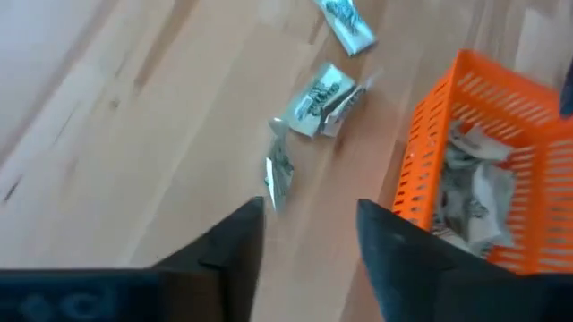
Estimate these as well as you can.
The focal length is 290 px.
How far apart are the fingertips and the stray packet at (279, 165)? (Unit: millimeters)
Around 86 mm.
